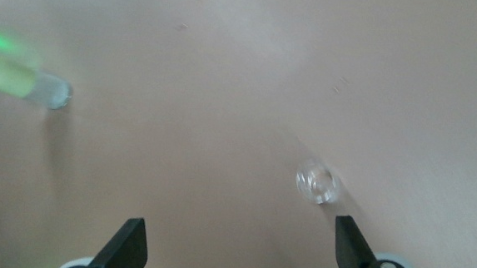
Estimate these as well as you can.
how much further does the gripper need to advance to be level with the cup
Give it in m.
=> About 0.296m along the axis.
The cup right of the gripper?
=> yes
